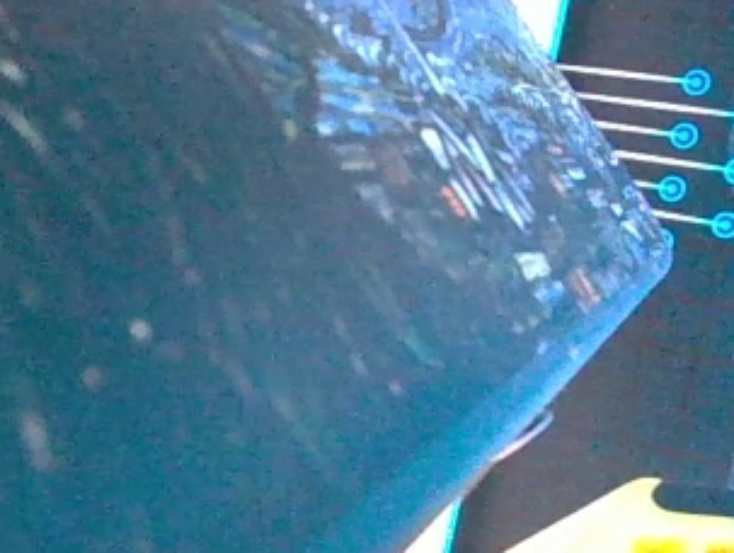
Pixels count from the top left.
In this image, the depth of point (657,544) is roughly 5.9 inches.
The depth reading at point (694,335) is 26.4 inches.
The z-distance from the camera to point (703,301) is 26.3 inches.
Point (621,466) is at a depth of 27.0 inches.
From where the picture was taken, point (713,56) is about 26.3 inches away.
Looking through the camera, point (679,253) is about 26.5 inches away.
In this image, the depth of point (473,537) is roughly 28.3 inches.
